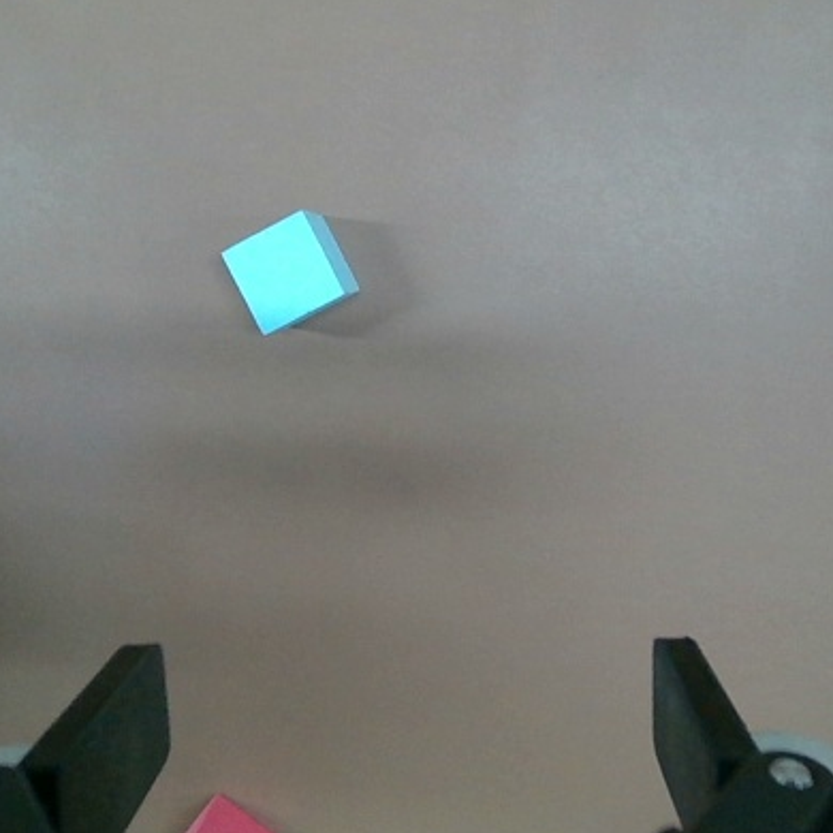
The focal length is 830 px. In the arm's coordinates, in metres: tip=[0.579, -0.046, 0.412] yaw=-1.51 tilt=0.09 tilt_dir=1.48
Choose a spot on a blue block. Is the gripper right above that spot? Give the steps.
Blue block: at (287, 270)
Where the gripper would land: (496, 373)
Offset right in the image ≈ -0.128 m
Offset up in the image ≈ 0.074 m
Image right, in the arm's axes = (cos(yaw), sin(yaw)) = (cos(-1.51), sin(-1.51)) = (0.061, -0.998)
Image up, in the arm's axes = (-sin(yaw), cos(yaw)) = (0.998, 0.061)
Move = offset right × image right + offset up × image up = -0.128 × (0.061, -0.998) + 0.074 × (0.998, 0.061) = (0.066, 0.132) m
New position = tip + move = (0.579, -0.046) + (0.066, 0.132) = (0.645, 0.086) m
Length of the move = √(0.066² + 0.132²) = 0.148 m
Lined up (within 0.02 m)? 0.148 ≥ 0.02, so no
